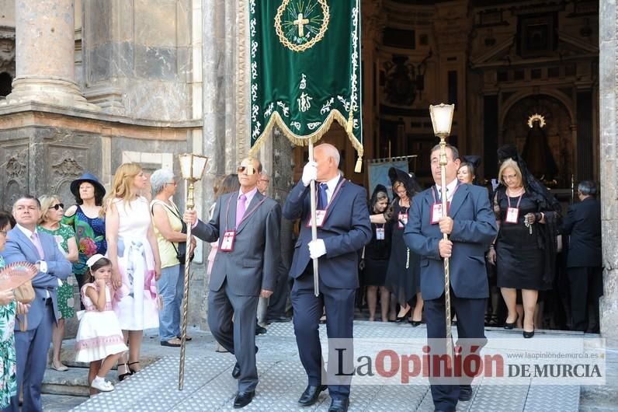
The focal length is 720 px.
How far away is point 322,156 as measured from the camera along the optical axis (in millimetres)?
5508

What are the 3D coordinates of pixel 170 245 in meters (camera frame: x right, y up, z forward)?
(-1.46, -0.41, 7.63)

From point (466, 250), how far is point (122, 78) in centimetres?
560

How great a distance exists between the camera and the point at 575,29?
1908cm

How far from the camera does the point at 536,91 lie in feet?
65.6

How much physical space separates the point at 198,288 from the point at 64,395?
2597 mm

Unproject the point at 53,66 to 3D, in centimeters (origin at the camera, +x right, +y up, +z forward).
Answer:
(-297, 162, 842)

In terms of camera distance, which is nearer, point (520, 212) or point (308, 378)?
point (308, 378)

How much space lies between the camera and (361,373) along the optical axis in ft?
20.2

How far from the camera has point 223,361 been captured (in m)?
6.67

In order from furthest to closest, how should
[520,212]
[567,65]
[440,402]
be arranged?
[567,65]
[520,212]
[440,402]

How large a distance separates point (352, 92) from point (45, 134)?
3437 millimetres

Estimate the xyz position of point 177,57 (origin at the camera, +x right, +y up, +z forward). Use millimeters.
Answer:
(-1695, 1915, 9320)

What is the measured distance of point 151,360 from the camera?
693 centimetres

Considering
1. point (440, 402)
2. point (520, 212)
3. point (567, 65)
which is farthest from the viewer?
point (567, 65)

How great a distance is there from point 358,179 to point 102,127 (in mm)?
9379

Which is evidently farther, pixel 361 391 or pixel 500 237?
pixel 500 237

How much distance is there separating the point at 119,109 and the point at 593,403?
6.30 meters

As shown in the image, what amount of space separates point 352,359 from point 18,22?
579cm

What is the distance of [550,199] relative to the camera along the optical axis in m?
7.91

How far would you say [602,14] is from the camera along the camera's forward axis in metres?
7.33

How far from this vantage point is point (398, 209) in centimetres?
854

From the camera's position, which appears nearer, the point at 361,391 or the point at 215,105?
the point at 361,391
